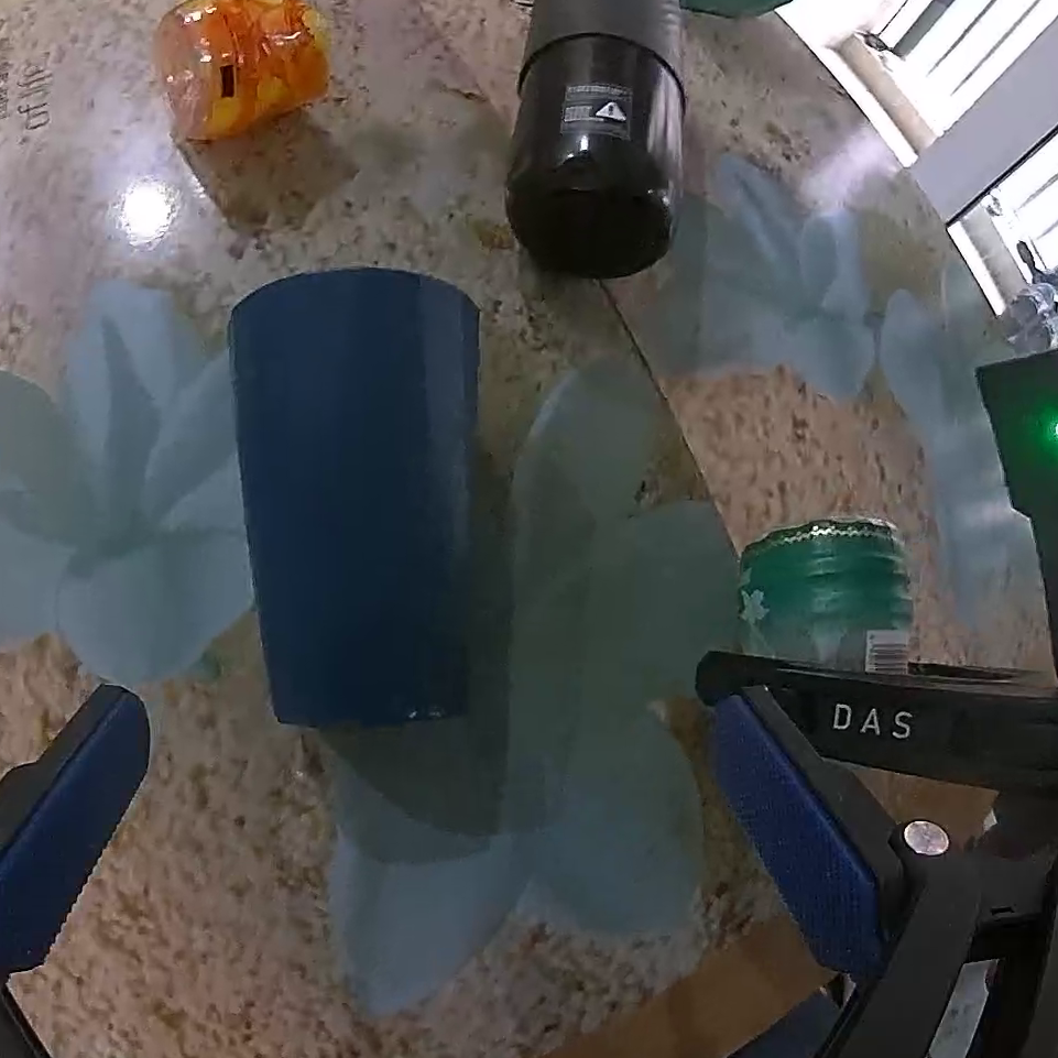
If the black cylinder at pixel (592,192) were picked up and set down at the dark blue cup, it would have traveled across the image to the left.
the on-screen vertical direction for getting the dark blue cup to the black cylinder is up
